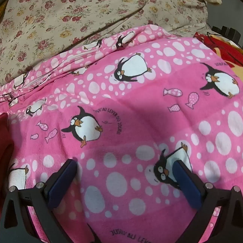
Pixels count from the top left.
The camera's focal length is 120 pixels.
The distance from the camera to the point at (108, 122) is 4.9 inches.
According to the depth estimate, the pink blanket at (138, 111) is 5.1 inches from the camera.
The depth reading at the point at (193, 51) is 4.7 inches.
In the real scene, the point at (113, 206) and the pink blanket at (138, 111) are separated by 3.9 inches, point to point.
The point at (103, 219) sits 2.5 inches from the camera.
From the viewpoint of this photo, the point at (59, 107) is 6.0 inches away.
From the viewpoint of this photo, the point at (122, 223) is 2.4 inches away.
